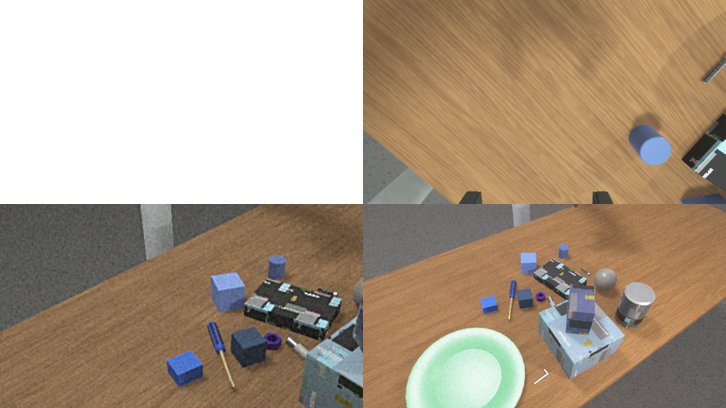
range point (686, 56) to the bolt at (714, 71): 32mm
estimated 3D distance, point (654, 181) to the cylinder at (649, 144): 82mm
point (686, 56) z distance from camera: 246mm
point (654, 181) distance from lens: 285mm
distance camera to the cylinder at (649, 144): 233mm
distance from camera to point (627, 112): 263mm
